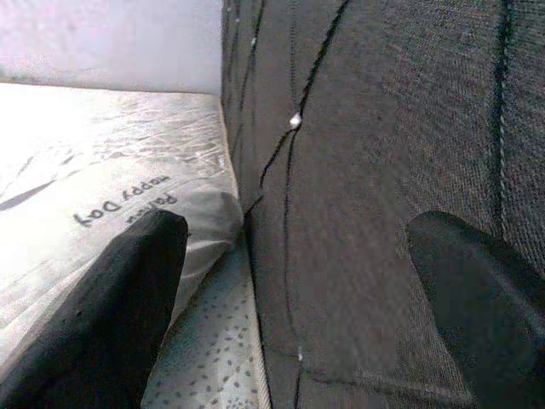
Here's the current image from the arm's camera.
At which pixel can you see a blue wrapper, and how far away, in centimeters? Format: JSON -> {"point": null, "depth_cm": null}
Depth comparison between pixel x=263, y=32 and pixel x=306, y=296: which is farther? Format: JSON -> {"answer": "pixel x=263, y=32"}
I want to know how far pixel x=532, y=97 is from pixel x=405, y=173. [centimeters] No need to be exact. Format: JSON -> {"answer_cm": 6}
